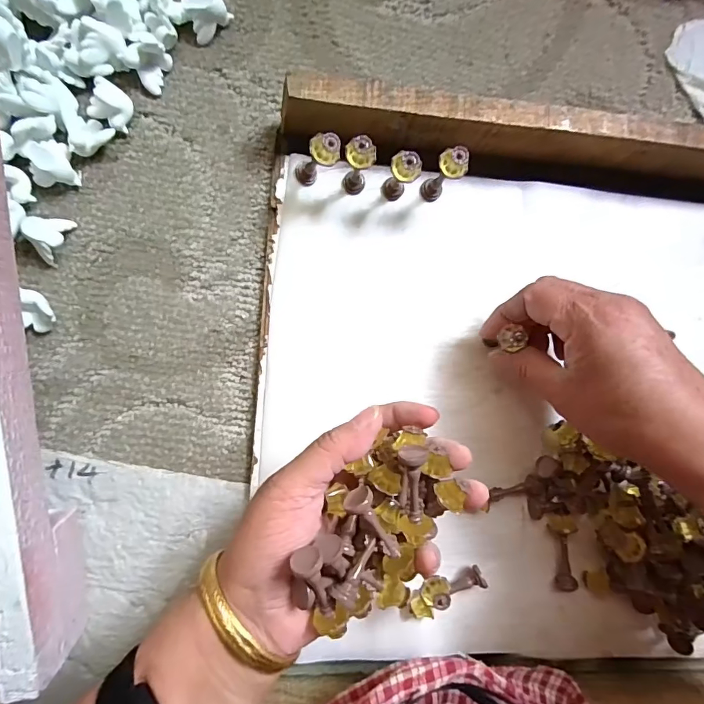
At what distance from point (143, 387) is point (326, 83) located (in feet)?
0.748

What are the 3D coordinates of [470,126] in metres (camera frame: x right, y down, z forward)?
(0.077, -0.147, 0.283)

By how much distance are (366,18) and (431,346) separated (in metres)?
0.248

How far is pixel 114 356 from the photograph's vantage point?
29.2 cm

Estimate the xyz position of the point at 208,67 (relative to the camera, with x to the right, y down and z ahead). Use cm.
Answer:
(-10.0, -19.9, 30.4)

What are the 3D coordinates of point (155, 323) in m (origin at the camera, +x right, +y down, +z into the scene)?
(-0.133, -0.019, 0.294)

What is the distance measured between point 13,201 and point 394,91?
251 mm

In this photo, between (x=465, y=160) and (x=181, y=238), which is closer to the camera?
(x=465, y=160)

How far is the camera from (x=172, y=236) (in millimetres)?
298

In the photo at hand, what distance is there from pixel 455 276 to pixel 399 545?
0.185 m

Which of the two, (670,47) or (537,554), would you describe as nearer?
(537,554)

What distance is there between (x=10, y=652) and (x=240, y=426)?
16.4 centimetres

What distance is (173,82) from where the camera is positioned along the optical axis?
0.987ft

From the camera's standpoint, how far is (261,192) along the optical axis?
306mm

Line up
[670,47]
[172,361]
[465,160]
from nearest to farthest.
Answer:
[465,160] → [172,361] → [670,47]

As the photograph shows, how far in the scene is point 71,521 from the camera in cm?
27.2

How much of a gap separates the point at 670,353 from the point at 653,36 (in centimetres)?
30.1

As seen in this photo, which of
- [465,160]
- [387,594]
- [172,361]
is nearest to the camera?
[387,594]

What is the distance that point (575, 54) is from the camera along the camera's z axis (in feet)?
1.135

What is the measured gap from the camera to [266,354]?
29.6cm

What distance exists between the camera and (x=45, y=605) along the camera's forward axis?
0.786ft

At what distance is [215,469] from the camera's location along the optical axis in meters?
0.297

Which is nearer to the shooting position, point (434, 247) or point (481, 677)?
point (481, 677)
